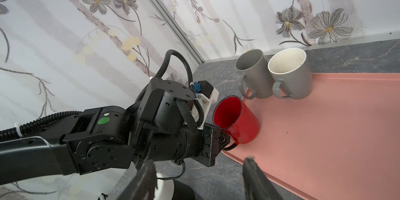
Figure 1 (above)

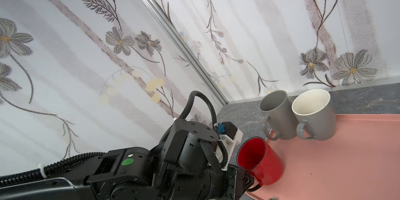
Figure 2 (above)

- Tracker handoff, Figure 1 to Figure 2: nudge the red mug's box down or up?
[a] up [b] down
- [b] down
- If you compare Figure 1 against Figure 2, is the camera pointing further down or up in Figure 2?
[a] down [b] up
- [b] up
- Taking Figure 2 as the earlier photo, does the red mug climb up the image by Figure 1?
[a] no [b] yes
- [b] yes
